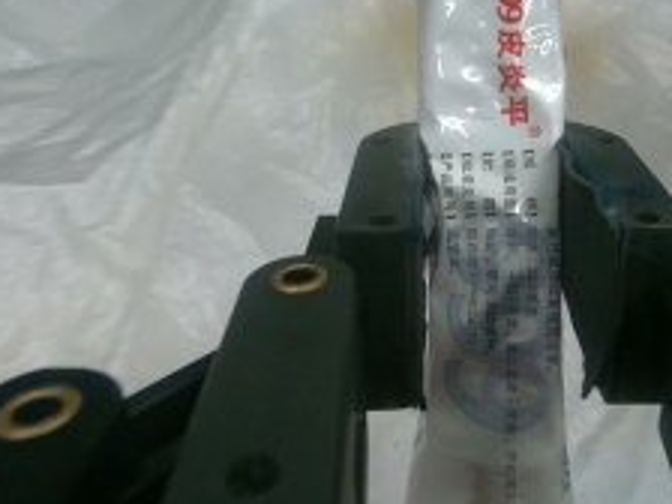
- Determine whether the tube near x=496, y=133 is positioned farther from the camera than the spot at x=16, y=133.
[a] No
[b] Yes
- [a]
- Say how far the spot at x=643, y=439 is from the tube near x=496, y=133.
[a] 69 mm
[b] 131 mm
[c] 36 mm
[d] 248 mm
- [b]
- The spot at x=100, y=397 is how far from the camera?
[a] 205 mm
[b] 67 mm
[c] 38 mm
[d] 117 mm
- [b]
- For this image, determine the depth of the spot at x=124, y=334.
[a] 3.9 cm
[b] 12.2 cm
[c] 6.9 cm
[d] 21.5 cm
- [d]
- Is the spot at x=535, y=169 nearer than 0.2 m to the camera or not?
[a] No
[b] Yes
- [b]
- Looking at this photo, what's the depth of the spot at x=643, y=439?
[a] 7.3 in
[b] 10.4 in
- [a]
